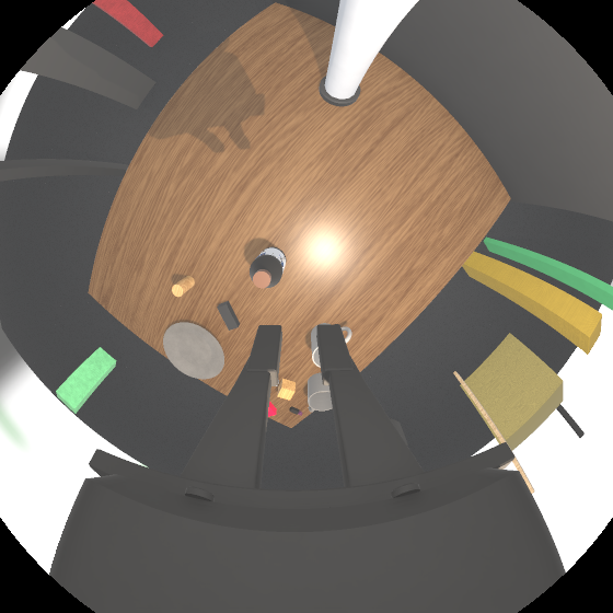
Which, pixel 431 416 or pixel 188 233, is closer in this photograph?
pixel 188 233

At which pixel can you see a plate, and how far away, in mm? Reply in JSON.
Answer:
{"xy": [194, 350], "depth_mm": 611}

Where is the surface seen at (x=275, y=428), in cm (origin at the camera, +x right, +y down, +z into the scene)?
(-31.7, 123.9, 211.3)

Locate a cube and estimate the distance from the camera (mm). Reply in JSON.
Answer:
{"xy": [286, 389], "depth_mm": 622}

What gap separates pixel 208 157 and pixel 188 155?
5.3 centimetres

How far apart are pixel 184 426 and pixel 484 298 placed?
10.845 feet

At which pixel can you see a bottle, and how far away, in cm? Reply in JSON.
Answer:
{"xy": [267, 267], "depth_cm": 39.3}

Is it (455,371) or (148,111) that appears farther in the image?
(455,371)

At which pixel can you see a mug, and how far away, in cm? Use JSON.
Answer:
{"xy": [321, 397], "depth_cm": 65.9}

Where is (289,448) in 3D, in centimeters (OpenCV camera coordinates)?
(-19.2, 160.3, 227.7)

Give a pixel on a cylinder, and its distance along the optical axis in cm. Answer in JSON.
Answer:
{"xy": [183, 286], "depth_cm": 47.6}

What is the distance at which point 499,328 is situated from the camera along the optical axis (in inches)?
66.80

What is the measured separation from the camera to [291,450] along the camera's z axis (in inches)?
90.48

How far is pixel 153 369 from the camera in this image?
1808mm

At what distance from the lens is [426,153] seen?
40.9 centimetres

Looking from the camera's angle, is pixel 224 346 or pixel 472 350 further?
pixel 472 350

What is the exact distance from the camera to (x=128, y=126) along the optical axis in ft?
3.145

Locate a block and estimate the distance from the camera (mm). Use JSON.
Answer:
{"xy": [228, 315], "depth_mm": 546}

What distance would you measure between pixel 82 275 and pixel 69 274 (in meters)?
0.251

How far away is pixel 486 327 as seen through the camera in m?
1.684

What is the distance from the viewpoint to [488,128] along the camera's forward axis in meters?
0.298

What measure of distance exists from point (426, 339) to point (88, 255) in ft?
9.798

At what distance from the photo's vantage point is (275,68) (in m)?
0.322
